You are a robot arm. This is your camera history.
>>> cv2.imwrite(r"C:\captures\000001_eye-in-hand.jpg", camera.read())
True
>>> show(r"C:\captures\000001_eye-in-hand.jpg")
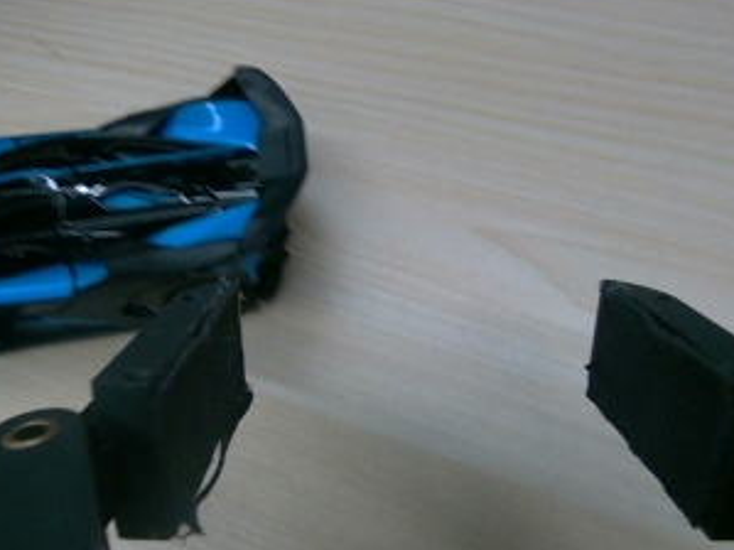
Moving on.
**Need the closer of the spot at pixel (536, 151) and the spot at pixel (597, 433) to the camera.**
spot at pixel (597, 433)

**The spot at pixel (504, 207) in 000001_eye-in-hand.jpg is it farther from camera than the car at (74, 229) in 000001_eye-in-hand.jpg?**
yes

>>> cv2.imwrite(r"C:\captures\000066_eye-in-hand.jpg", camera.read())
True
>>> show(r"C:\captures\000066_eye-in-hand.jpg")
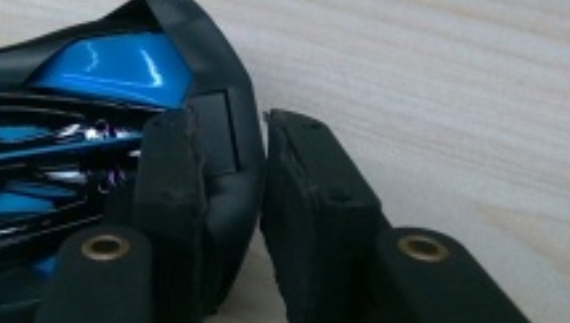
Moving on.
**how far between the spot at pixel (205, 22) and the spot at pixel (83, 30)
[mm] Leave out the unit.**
24

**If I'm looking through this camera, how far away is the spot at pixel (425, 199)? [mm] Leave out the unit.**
143

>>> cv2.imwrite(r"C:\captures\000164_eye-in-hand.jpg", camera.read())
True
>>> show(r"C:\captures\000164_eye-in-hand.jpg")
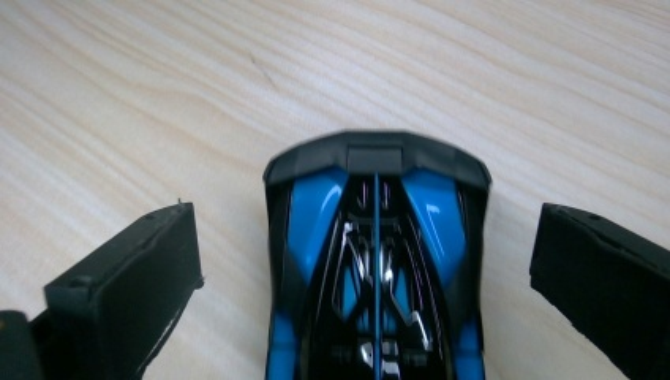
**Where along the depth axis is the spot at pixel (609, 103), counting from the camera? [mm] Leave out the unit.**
146

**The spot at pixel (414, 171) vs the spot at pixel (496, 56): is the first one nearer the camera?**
yes

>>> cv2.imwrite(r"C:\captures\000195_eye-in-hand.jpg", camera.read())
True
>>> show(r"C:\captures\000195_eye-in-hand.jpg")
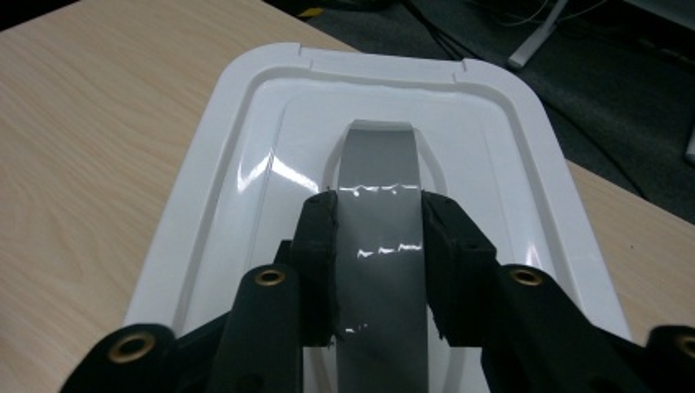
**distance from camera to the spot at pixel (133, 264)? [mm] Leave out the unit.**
260

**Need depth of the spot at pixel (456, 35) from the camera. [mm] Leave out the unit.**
1599

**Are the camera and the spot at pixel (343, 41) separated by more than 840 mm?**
yes

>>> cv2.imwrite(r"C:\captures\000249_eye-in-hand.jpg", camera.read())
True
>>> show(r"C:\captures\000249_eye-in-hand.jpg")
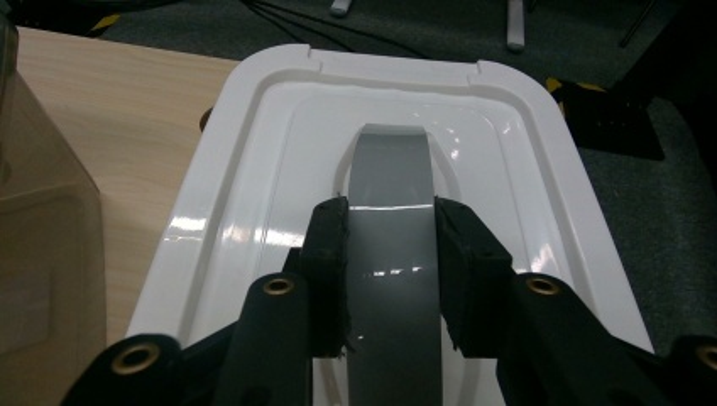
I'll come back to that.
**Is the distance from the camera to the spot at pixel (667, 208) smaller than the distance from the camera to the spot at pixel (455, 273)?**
no

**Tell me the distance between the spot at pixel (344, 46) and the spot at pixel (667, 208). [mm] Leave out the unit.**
1216

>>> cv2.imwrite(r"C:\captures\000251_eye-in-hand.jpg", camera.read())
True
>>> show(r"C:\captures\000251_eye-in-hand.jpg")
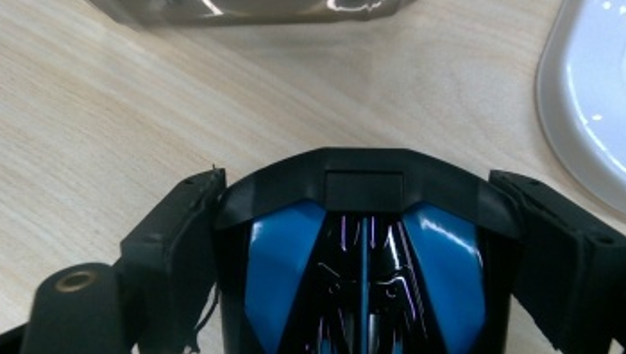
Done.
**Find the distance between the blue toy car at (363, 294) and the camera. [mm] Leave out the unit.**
72

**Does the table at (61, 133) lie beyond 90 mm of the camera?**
yes

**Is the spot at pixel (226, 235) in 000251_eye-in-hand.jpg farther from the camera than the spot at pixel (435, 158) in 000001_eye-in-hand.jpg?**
no

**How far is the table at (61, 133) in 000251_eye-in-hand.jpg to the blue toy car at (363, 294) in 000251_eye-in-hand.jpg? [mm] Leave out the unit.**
124

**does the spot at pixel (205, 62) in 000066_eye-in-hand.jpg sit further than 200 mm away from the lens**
no

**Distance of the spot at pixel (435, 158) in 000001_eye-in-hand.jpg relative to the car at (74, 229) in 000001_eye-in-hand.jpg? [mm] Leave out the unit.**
114

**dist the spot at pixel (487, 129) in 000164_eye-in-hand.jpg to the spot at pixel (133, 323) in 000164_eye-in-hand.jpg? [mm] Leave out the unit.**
140

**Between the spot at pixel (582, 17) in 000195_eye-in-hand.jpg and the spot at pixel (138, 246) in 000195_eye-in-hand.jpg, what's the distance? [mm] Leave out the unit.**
2231

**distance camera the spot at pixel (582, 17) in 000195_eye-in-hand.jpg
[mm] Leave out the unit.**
1774

